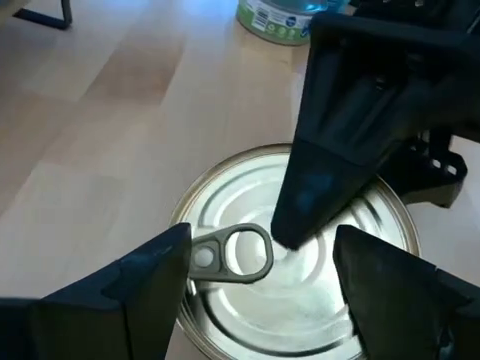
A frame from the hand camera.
(1) Work out whether, in its camera frame, the gripper shifts up or down to point straight at the silver-lidded tin at pixel (278, 318). Answer in a sentence.
Solution: To line up on the silver-lidded tin at pixel (278, 318), the camera view shows the gripper should go down.
(2) So how far away from us is the silver-lidded tin at pixel (278, 318) in this picture? Answer in a sentence.
Solution: Relative to the camera, the silver-lidded tin at pixel (278, 318) sits at a depth of 0.105 m.
